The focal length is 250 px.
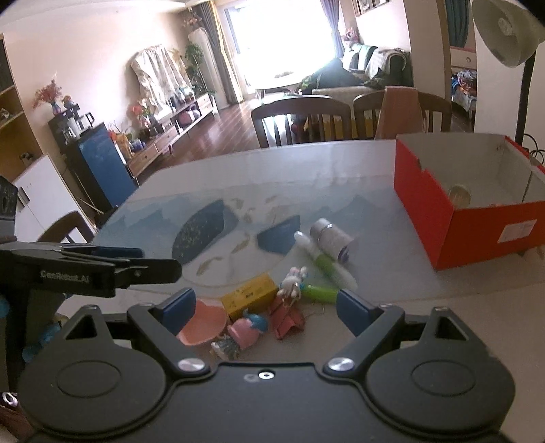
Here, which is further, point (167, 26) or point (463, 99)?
point (167, 26)

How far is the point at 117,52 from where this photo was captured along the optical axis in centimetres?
217.5

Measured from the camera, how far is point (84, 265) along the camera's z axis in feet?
0.37

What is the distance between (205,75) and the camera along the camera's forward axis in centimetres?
373.8

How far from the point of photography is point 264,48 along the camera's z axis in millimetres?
3594

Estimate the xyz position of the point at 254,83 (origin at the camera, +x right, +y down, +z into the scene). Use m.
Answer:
(-0.218, -2.679, 4.048)

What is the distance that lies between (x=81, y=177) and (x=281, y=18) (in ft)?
12.79

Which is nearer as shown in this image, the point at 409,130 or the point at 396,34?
the point at 409,130

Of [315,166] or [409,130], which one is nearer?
[315,166]

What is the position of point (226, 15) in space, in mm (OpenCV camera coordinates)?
(-717, -3832, 3228)

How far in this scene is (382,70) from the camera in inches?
59.15

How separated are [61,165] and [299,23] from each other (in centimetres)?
404.8

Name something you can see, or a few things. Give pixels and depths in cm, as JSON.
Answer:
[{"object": "yellow box", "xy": [249, 297], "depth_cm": 30.0}, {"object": "pink heart-shaped dish", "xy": [203, 326], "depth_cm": 30.1}, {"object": "white bottle", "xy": [332, 239], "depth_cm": 32.9}, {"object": "green-white tube", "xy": [324, 264], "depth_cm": 33.0}, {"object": "red clip", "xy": [287, 319], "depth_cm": 27.5}, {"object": "red open box", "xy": [467, 198], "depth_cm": 31.5}]

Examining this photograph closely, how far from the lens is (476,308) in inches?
8.97

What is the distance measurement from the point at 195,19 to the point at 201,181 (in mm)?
4491

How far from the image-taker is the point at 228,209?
50.5 cm

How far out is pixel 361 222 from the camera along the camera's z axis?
39.2cm

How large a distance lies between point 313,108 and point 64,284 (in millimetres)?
1046
